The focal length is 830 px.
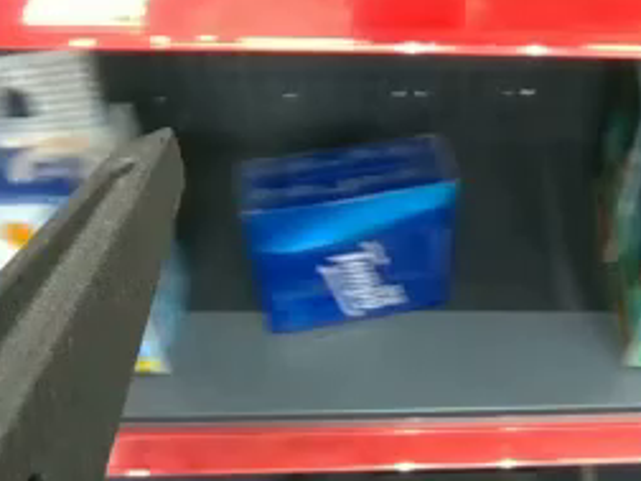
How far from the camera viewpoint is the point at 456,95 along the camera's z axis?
2.385 feet

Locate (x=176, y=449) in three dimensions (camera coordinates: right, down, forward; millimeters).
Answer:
(-100, 151, 641)

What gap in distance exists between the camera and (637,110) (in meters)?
0.573

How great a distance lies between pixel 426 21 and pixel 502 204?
0.441 meters

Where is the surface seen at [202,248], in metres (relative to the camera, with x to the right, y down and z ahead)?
(-0.096, 0.006, 0.730)

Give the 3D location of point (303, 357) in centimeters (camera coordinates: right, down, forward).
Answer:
(-0.9, 9.0, 66.0)

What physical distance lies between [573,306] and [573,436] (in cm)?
10.5

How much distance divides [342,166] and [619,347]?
263 mm

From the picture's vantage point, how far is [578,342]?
25.41 inches

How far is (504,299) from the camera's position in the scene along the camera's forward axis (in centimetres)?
67.6

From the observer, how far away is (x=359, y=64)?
0.714 m

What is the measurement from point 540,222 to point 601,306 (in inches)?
3.68

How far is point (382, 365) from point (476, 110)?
24.7 centimetres

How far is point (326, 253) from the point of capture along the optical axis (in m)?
0.597

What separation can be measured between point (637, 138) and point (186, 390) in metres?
0.379

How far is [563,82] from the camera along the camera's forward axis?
2.305ft

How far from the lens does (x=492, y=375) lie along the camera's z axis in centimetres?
63.7

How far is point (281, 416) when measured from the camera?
2.077 feet
